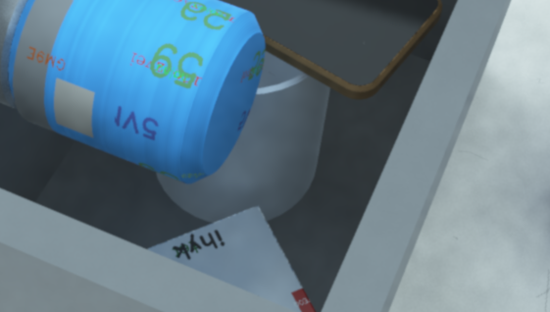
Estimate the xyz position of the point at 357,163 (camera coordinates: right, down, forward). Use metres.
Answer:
(0.044, 0.004, 0.536)

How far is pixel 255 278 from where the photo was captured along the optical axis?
18.25 inches

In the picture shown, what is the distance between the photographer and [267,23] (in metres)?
0.424

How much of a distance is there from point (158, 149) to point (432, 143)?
0.378 ft

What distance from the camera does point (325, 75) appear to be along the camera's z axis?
1.344 feet

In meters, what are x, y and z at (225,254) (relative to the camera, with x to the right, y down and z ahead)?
(-0.023, 0.046, 0.469)

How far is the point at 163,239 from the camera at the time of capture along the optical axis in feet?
1.656

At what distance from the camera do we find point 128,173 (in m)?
0.525

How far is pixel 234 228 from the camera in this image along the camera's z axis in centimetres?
47.7

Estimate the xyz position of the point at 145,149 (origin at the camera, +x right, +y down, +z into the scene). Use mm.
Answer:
(-47, -2, 362)

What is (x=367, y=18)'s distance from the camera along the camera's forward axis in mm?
427

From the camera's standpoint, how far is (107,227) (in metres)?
0.507

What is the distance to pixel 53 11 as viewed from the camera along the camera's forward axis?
0.358 meters
